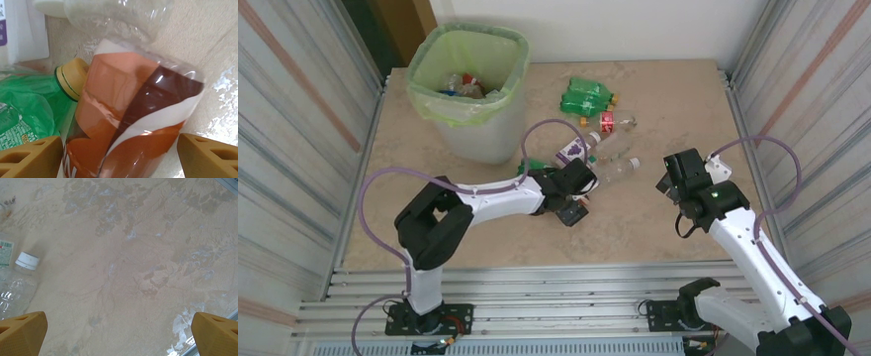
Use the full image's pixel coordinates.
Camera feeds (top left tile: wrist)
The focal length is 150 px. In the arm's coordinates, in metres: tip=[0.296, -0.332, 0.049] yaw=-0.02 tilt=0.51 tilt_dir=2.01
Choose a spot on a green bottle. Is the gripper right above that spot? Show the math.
Green bottle: at (26, 107)
Spot straight below the gripper: (118, 140)
Gap right in the picture ≈ -0.068 m
Gap up in the picture ≈ 0.019 m
Picture right, in the arm's axes = (cos(yaw), sin(yaw)) = (cos(-0.02), sin(-0.02)) = (1.000, -0.020)
Picture up, in the arm's axes = (-sin(yaw), cos(yaw)) = (0.020, 1.000)
Move = gap right × picture right + gap up × picture up = -0.068 × (1.000, -0.020) + 0.019 × (0.020, 1.000) = (-0.068, 0.020) m
Goal = tip + move = (0.296, -0.332) + (-0.068, 0.020) = (0.228, -0.312) m
Distance to move = √((-0.068)² + 0.020²) = 0.071 m
Lined up (within 0.02 m)? 0.071 ≥ 0.02, so no
